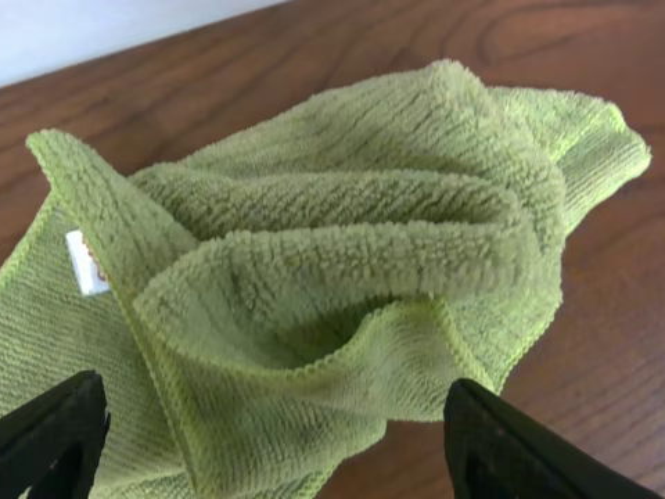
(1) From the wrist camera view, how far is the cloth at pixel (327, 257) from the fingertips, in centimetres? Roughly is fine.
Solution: 4
